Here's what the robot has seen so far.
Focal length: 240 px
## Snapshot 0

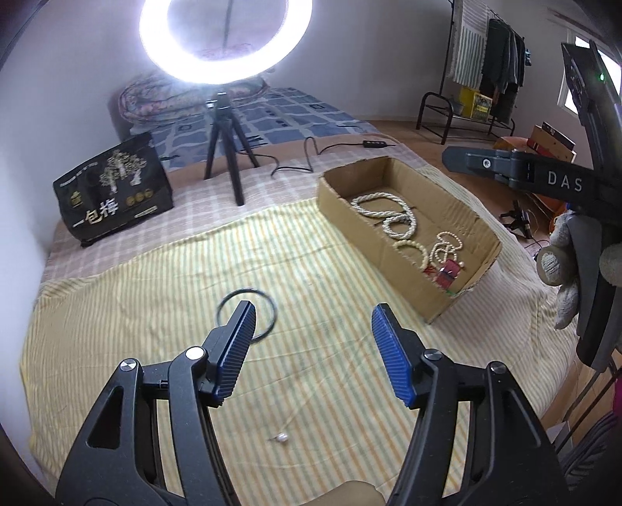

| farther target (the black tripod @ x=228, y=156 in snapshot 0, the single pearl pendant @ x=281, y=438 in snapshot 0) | black tripod |
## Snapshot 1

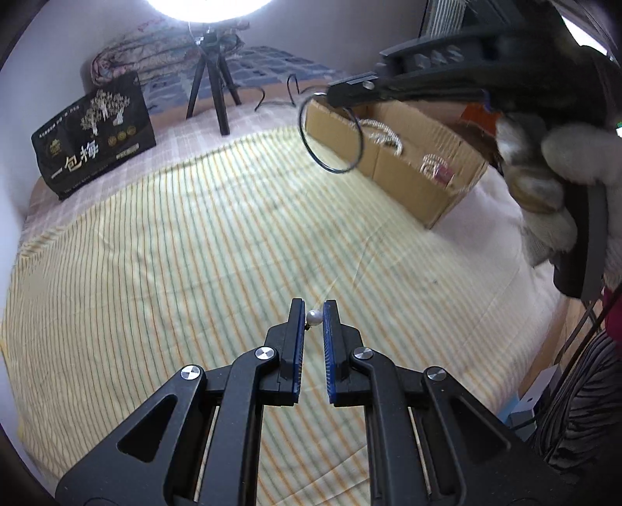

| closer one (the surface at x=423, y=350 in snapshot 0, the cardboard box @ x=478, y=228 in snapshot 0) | surface at x=423, y=350 in snapshot 0 |
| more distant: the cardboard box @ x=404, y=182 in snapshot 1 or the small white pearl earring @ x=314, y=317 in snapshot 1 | cardboard box |
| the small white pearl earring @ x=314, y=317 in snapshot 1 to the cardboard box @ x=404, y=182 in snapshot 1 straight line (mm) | 210 |
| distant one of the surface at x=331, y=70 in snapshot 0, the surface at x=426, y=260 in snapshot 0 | surface at x=331, y=70 in snapshot 0 |
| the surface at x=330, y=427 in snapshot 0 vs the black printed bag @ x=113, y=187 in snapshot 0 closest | surface at x=330, y=427 in snapshot 0 |
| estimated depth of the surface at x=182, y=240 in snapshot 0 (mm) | 329 |
